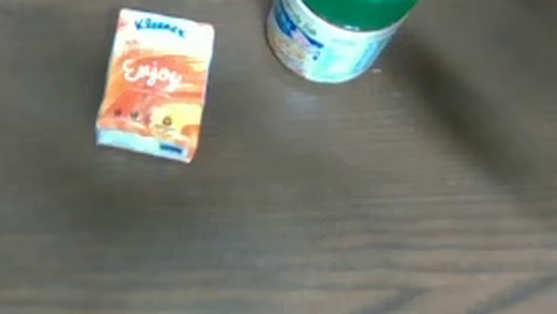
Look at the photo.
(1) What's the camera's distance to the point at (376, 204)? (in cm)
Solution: 37.0
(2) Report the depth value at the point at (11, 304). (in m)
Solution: 0.305
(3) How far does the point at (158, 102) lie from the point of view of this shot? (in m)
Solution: 0.331
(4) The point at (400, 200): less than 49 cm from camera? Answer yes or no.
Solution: Yes
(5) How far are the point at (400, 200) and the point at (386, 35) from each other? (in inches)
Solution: 3.5
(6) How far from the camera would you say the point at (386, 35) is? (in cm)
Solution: 35.4
